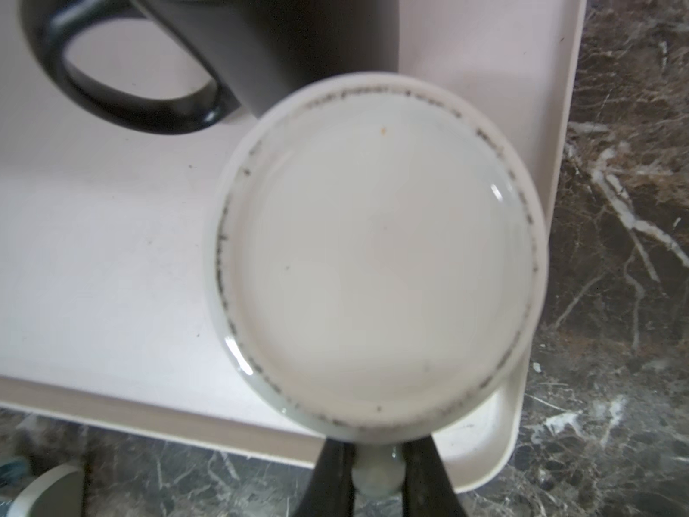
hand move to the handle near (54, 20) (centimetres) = 9 to the left; 11 up; 4 forward
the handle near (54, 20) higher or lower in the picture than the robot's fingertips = higher
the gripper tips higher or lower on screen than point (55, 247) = lower
